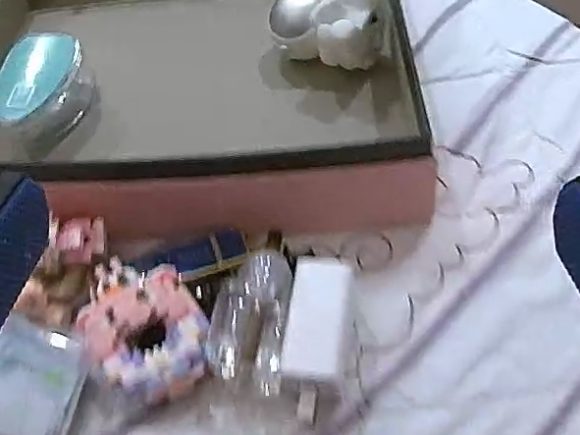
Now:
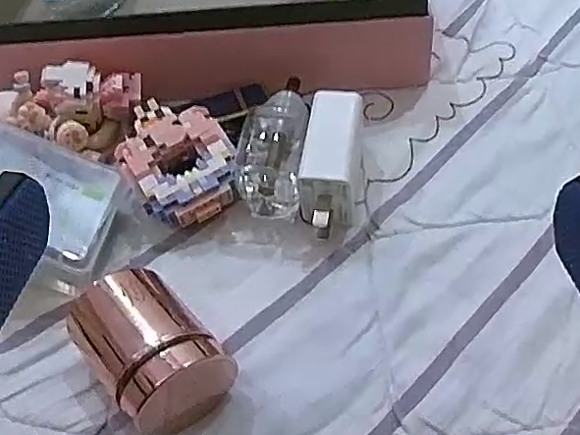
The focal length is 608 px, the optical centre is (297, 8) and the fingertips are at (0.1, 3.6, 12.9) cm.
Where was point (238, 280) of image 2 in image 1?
out of view
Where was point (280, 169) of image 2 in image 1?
[260, 346]
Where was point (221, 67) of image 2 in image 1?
[194, 214]
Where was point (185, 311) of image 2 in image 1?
out of view
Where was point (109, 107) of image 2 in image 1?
[69, 259]
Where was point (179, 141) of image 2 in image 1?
[144, 319]
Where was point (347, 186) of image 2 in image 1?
[336, 378]
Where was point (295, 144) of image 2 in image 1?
[277, 318]
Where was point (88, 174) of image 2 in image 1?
[48, 352]
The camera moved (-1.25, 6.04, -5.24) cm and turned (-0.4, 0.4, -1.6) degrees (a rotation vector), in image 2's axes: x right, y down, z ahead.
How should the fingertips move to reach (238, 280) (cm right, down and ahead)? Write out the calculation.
In image 1: out of view, so can't triangulate
Estimated depth ≈ 24.0 cm
Right of the camera ≈ -2.5 cm
Down from the camera ≈ 11.6 cm
Offset = (right, down, depth) - fingertips = (-2.5, 11.6, 24.0) - (0.1, 3.6, 12.9) = (-2.6, 8.0, 11.1) cm
Would the fingertips close on that exact spot? no
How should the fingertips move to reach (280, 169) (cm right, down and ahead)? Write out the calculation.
In image 1: (260, 346)
Lens distortion: too large to triangulate
Estimated depth ≈ 26.3 cm
Right of the camera ≈ -0.8 cm
Down from the camera ≈ 7.1 cm
Offset = (right, down, depth) - fingertips = (-0.8, 7.1, 26.3) - (0.1, 3.6, 12.9) = (-0.9, 3.5, 13.4) cm
Would the fingertips close on that exact spot? no
